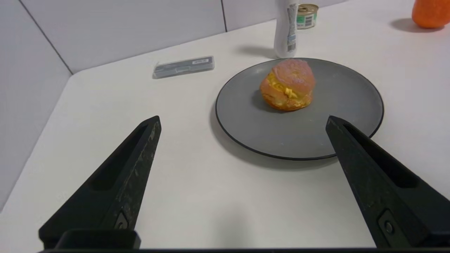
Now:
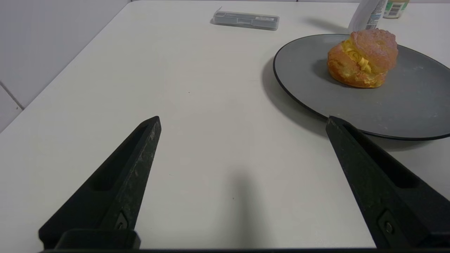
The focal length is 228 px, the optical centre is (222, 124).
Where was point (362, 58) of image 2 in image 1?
[287, 88]
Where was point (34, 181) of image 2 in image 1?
out of view
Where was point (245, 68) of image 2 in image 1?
[194, 118]
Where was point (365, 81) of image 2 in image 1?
[296, 105]
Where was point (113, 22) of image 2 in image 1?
[59, 103]
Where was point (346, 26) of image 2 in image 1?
[272, 47]
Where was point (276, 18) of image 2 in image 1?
[210, 58]
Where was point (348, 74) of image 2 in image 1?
[280, 103]
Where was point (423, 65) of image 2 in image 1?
[339, 73]
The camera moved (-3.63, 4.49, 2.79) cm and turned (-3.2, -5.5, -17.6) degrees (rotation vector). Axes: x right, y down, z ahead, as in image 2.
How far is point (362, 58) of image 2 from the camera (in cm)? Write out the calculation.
Same point in image 1: (287, 88)
Lens distortion: small
With the camera's turn undone = (287, 88) rotated by (3.2, 5.5, 17.6) degrees = (322, 99)
Disparity in y = 99 - 58 = 41 px
Pixels from centre = 99 - 124 = -25 px
Depth = (focal length * move down - pixels from centre * move ahead) / disparity = (228 * 4.49 - (-25) * 2.79) / 41 = (1023.72 - (-69.75)) / 41 = 1093.47 / 41 = 26.7 cm
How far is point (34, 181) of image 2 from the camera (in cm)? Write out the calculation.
Same point in image 1: out of view, so can't triangulate
Estimated depth: about 20.6 cm
